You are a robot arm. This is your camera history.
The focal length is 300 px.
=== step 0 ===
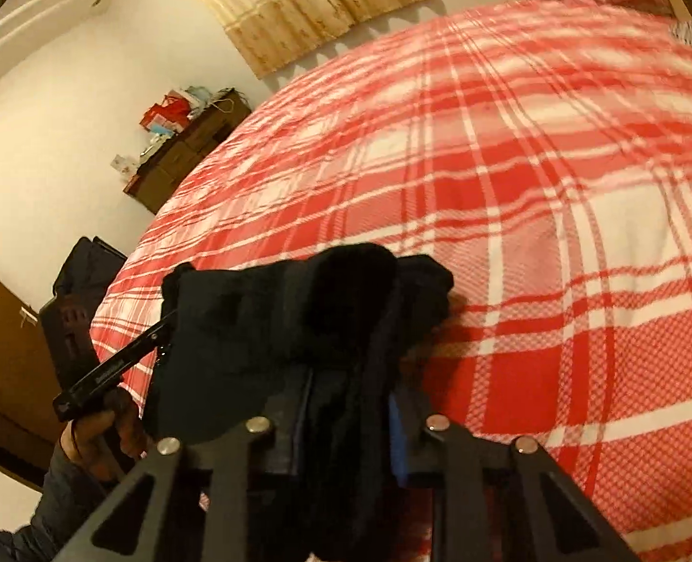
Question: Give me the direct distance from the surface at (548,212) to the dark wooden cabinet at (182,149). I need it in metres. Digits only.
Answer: 2.329

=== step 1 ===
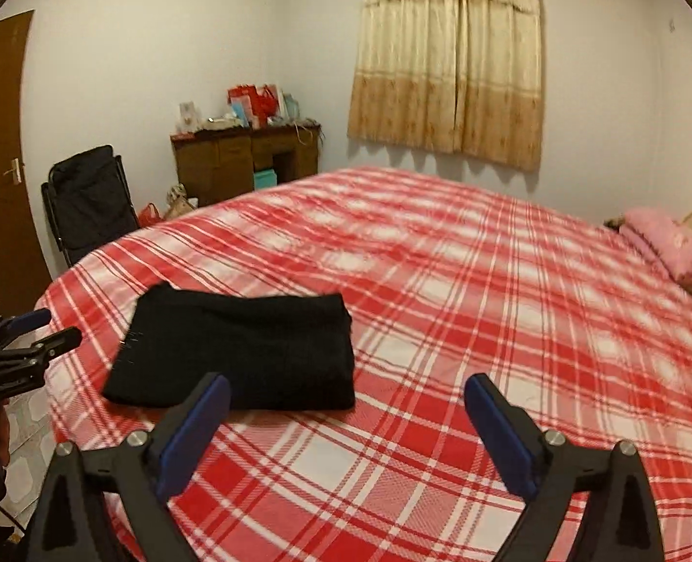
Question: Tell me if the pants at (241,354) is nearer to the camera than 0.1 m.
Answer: No.

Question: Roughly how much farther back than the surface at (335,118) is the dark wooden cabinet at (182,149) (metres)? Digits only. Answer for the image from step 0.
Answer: 1.389

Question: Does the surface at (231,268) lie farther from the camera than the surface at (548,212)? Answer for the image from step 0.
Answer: Yes.

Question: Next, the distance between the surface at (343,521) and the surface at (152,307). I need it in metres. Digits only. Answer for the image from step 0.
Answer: 0.426

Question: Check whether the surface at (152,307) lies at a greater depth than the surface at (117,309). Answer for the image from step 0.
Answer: No.

